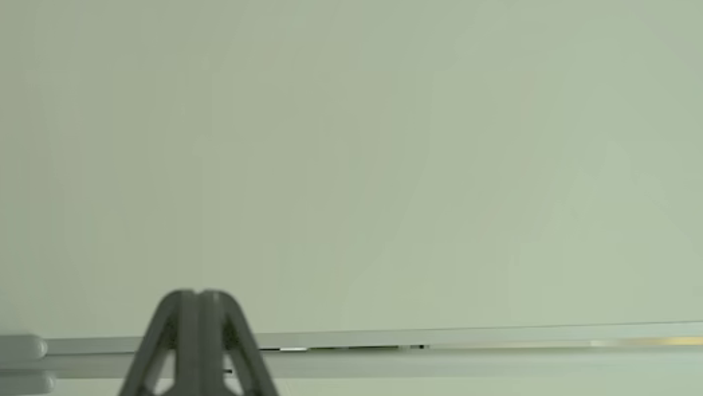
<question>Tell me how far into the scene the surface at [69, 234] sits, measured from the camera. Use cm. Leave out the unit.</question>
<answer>76.0</answer>
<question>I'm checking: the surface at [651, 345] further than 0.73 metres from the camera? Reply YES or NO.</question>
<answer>YES</answer>
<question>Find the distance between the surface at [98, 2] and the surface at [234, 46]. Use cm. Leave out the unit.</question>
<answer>14.5</answer>
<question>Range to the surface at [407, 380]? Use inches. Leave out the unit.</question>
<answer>37.4</answer>
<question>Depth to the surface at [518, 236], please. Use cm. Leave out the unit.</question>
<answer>86.2</answer>
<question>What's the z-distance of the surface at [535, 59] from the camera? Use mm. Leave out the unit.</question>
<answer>757</answer>
